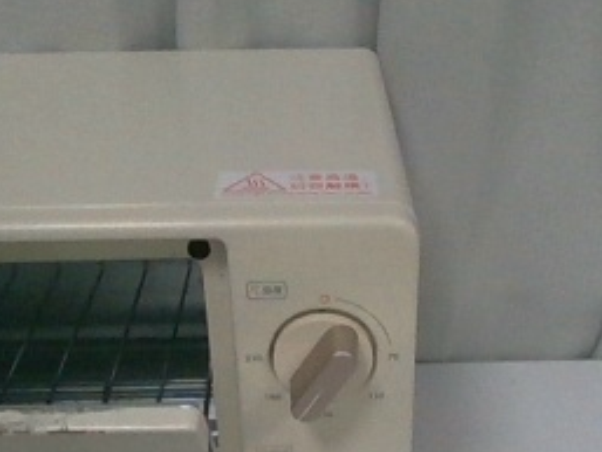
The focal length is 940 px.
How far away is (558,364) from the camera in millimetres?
584

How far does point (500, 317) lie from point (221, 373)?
0.926ft

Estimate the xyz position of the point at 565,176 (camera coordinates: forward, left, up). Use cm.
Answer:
(51.8, -14.7, 2.7)

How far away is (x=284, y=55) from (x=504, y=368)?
247 mm

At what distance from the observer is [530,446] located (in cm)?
51.3

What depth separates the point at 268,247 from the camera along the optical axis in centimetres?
30.4

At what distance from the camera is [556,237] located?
539mm

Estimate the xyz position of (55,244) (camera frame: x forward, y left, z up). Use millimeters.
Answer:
(305, 80, -6)

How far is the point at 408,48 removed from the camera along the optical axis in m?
0.475

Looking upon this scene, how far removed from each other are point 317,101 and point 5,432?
0.208 meters

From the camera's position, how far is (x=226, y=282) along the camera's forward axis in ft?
1.033

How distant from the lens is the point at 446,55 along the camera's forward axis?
0.478m

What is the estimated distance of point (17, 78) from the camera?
44.1 centimetres

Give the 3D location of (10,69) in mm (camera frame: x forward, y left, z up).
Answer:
(452, 138, 74)

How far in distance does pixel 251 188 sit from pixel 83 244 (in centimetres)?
6.0

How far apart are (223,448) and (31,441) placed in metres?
0.106

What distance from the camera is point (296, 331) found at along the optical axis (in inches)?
12.44
